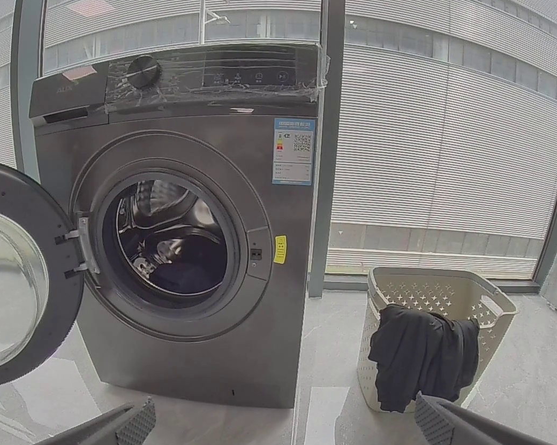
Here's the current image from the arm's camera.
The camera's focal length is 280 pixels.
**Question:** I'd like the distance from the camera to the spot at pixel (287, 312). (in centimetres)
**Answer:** About 55.6 centimetres

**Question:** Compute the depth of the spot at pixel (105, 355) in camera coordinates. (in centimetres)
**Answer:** About 63.6 centimetres

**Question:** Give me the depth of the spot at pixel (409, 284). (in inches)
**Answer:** About 30.7 inches

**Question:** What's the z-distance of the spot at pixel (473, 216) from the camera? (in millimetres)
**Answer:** About 1317 millimetres

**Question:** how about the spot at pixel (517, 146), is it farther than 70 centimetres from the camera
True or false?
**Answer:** True

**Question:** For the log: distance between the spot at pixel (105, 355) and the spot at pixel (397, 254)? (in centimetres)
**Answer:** About 135.9 centimetres

